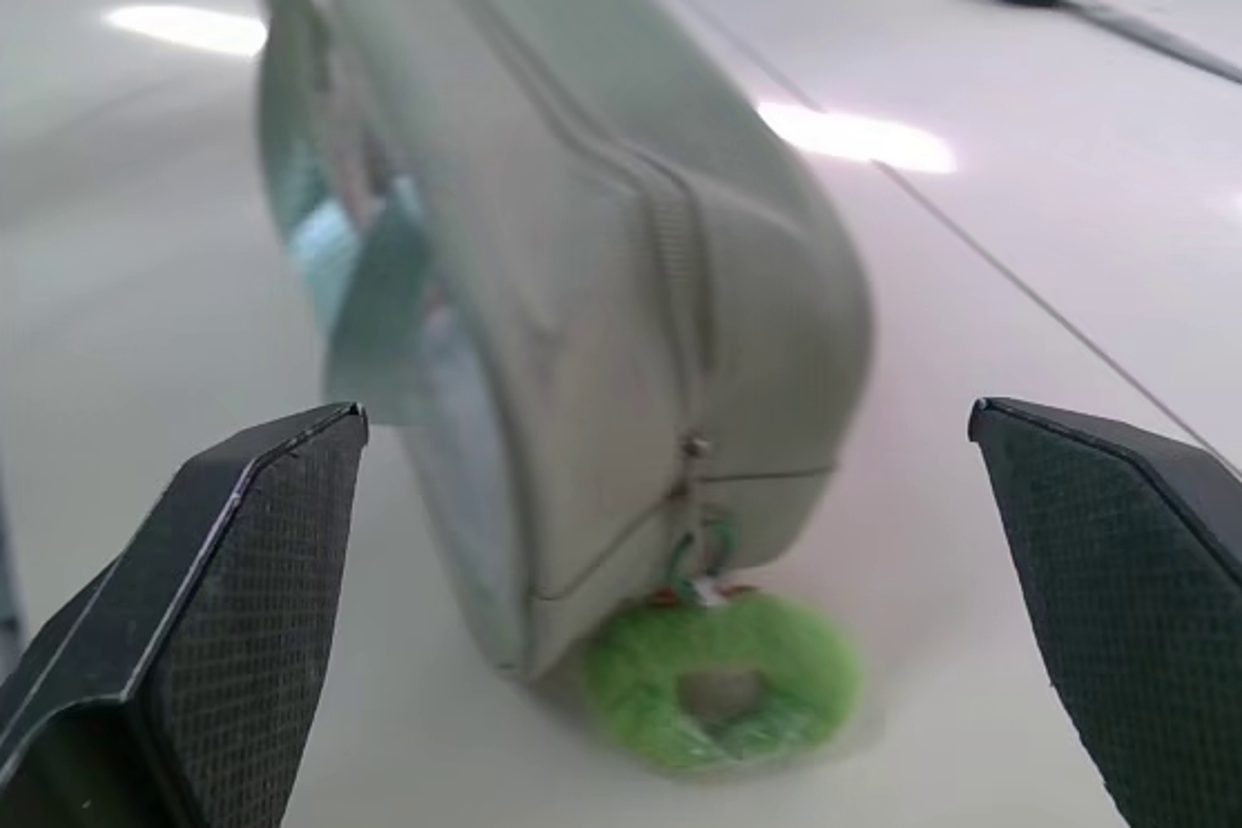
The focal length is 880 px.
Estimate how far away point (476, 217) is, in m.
0.163
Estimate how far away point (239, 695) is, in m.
0.066
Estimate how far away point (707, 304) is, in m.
0.168
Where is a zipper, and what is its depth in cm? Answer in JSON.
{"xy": [676, 219], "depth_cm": 16.2}
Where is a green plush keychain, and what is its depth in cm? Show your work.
Location: (705, 632)
Edges: (648, 760), (791, 601)
Apparent span = √((791 − 648)² + (760 − 601)²) = 214 px
True span ≈ 5.7 cm
Depth = focal length × true span ÷ apparent span = 880 × 5.7 ÷ 214 = 23.4 cm
